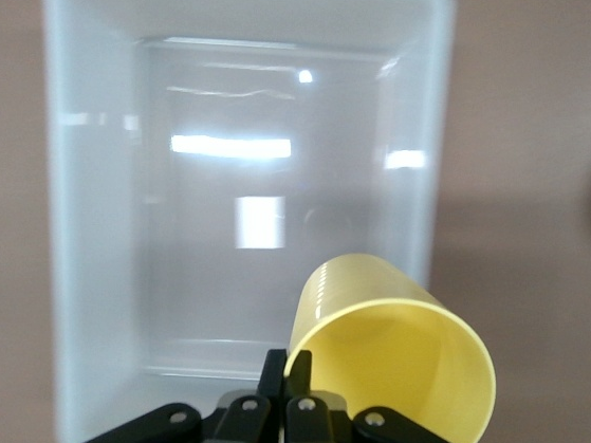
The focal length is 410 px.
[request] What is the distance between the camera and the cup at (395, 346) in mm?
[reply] Its depth is about 216 millimeters.
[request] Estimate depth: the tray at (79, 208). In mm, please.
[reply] 295 millimeters from the camera.
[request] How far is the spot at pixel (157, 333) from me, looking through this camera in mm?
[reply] It's roughly 380 millimeters from the lens.
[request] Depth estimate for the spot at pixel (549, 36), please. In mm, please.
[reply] Roughly 338 millimeters from the viewpoint.
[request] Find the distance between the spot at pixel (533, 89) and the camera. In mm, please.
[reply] I'd say 343 millimeters.
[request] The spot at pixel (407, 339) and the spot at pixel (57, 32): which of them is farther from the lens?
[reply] The spot at pixel (57, 32), I'd say.
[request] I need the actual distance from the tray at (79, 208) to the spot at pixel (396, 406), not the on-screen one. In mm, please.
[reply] Close to 246 millimeters.
